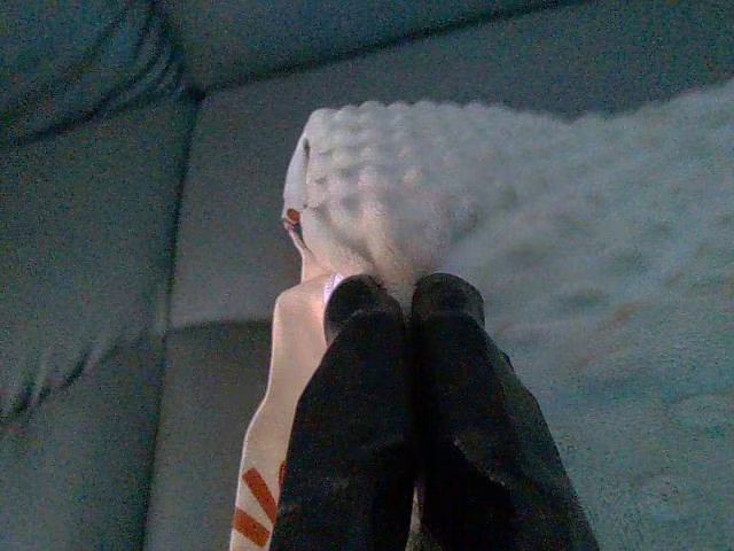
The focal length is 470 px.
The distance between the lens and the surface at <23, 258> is 34.5 centimetres.
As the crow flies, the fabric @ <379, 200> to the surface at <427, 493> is 7.1 centimetres.
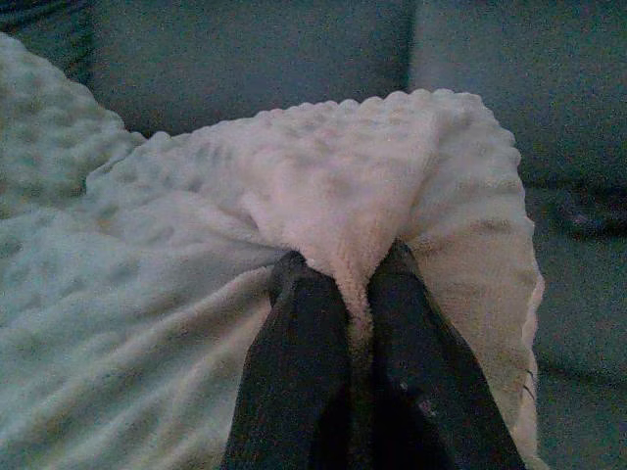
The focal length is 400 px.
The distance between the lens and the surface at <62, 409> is 8.6 centimetres.
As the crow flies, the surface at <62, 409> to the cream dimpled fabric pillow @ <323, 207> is 7.3 centimetres.
